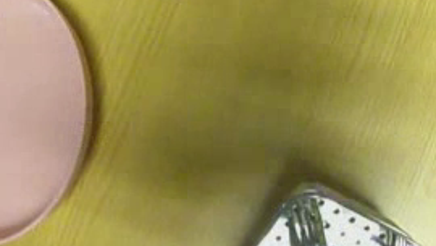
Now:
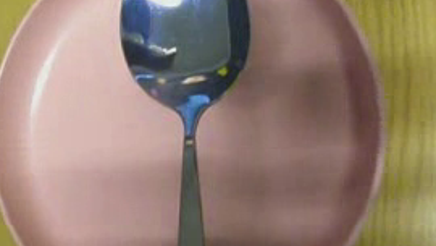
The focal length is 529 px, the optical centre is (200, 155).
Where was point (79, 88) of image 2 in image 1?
out of view
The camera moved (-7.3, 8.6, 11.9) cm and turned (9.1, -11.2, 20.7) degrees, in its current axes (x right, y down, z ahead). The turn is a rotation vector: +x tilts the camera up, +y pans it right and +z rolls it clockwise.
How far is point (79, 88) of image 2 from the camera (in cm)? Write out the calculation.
Same point in image 1: out of view, so can't triangulate
Depth by eye ≈ 27.6 cm
